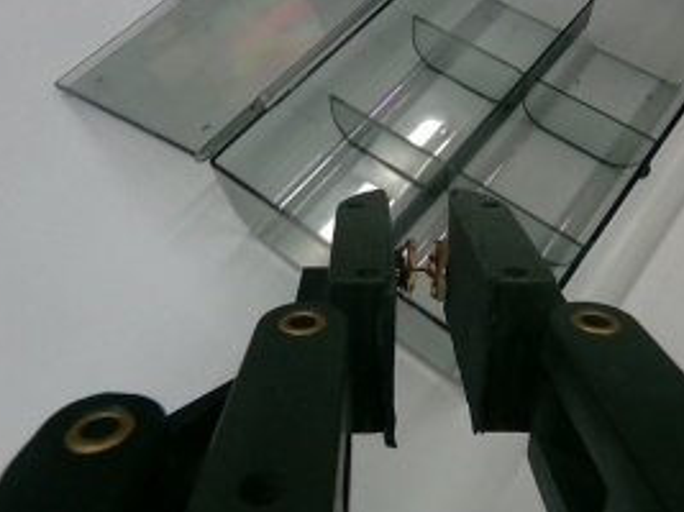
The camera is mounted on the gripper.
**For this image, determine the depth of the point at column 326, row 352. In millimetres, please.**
Looks like 69 millimetres.

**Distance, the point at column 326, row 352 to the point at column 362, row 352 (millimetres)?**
14 millimetres or so.

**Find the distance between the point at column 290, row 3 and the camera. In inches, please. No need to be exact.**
Roughly 12 inches.

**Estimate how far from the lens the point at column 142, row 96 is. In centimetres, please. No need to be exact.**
Looks like 28 centimetres.

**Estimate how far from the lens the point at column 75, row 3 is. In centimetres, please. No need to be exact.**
Somewhere near 31 centimetres.

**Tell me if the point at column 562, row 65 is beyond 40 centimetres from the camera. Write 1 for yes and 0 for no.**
0

